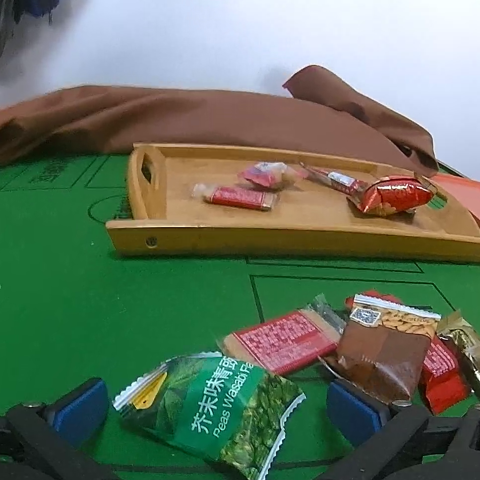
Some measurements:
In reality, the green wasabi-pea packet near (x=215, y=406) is 4.2 cm wide.
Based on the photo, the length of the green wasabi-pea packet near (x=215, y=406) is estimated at 6.2 cm.
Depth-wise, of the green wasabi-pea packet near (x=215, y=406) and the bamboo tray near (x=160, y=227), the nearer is the green wasabi-pea packet.
